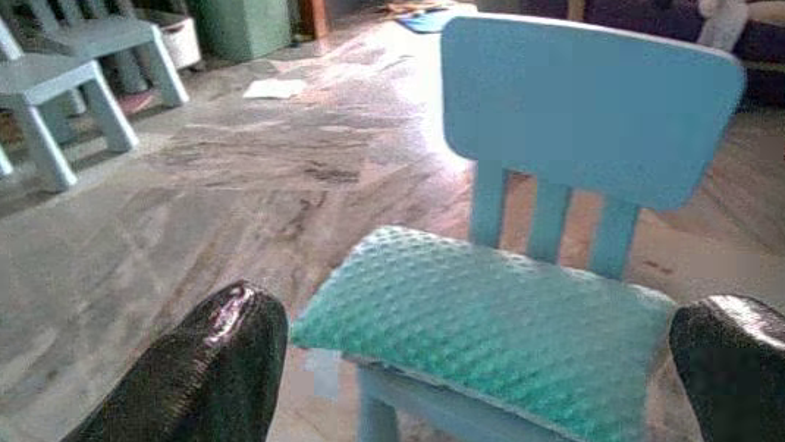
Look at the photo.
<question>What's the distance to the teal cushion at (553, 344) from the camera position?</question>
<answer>Its depth is about 66.7 centimeters.</answer>
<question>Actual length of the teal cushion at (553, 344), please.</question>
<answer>Approximately 39.7 centimeters.</answer>
